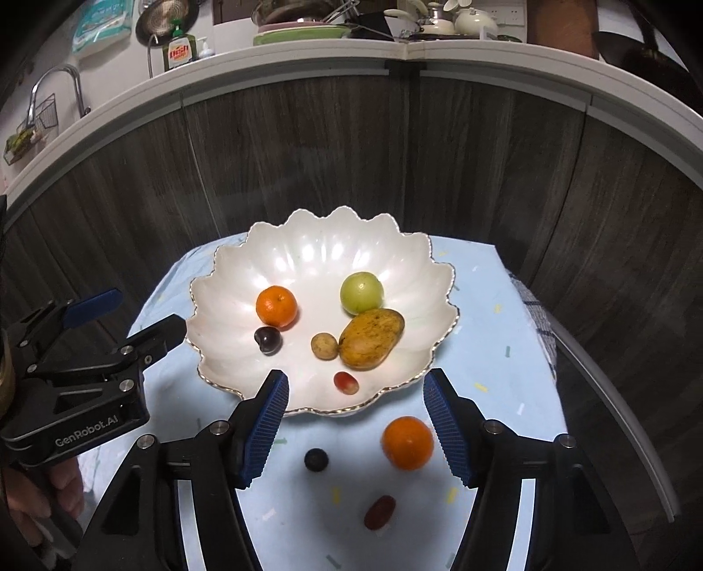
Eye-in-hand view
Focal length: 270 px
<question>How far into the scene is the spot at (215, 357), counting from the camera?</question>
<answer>23.3 centimetres</answer>
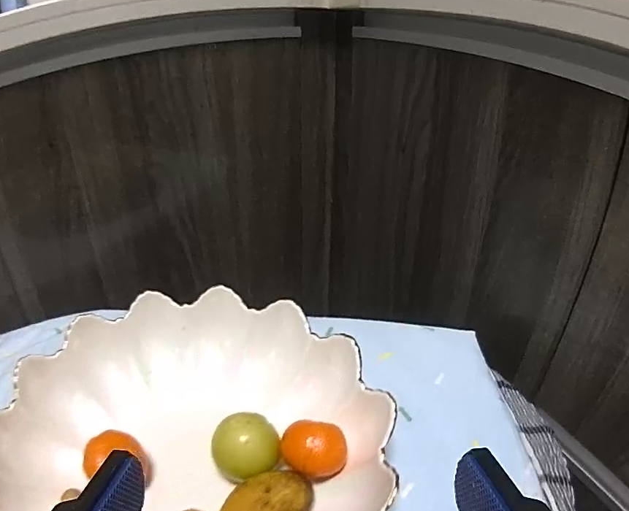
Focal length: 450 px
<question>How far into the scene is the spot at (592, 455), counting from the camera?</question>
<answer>34.5 centimetres</answer>
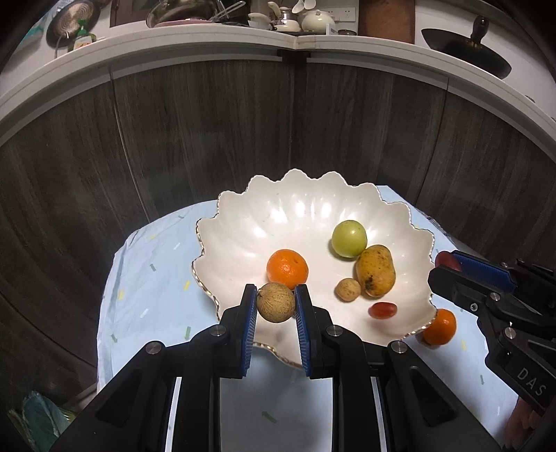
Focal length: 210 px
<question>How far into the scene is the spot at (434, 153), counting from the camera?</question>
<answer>33.0 centimetres</answer>
